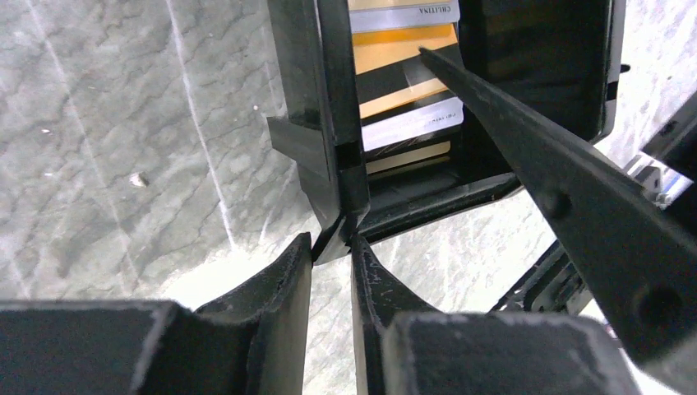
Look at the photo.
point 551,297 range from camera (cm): 29.9
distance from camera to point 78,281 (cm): 13.9
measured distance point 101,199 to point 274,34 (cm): 9.6
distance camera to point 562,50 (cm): 15.0
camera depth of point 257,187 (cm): 16.5
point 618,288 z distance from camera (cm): 7.3
